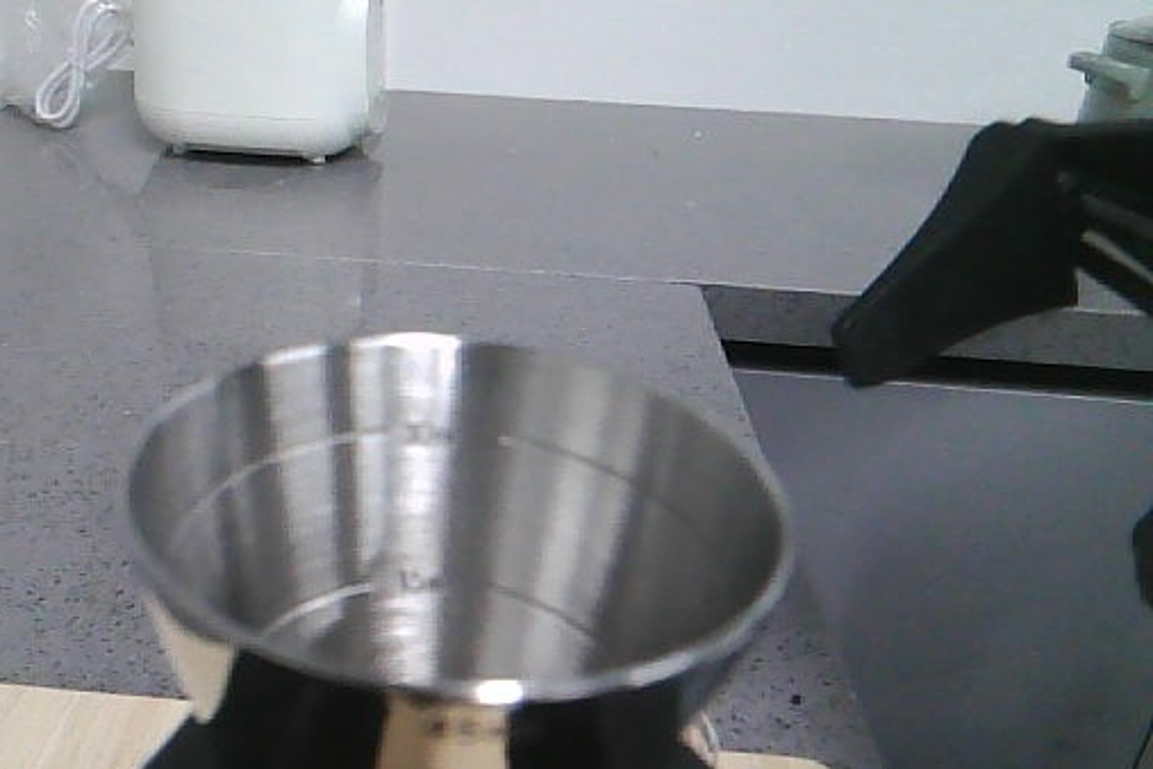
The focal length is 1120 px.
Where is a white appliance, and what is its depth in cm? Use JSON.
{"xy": [255, 1], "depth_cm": 83.1}
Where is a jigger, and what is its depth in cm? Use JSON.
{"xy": [453, 574], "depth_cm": 12.3}
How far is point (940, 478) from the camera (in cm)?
78.8
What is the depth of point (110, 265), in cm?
68.7
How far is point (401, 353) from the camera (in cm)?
11.1
